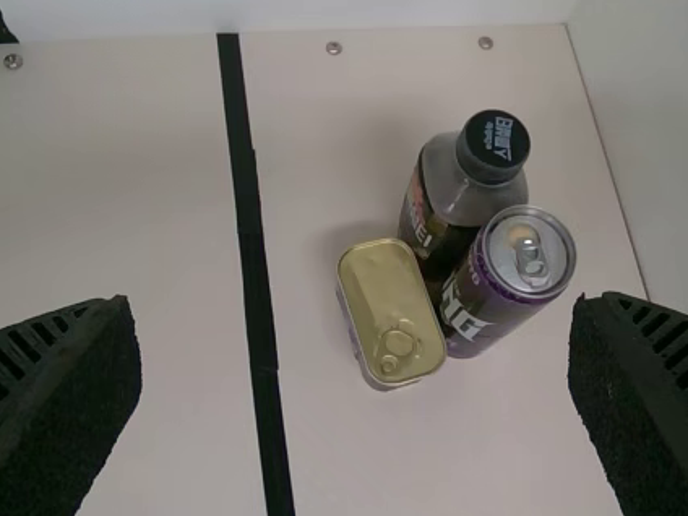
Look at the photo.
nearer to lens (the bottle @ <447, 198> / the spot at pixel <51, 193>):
the bottle @ <447, 198>
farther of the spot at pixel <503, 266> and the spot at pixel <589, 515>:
the spot at pixel <589, 515>
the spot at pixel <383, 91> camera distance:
552 millimetres
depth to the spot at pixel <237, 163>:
516 millimetres
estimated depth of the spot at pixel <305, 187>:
513 millimetres
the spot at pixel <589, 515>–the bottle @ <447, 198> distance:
256 millimetres
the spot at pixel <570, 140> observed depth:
554 millimetres
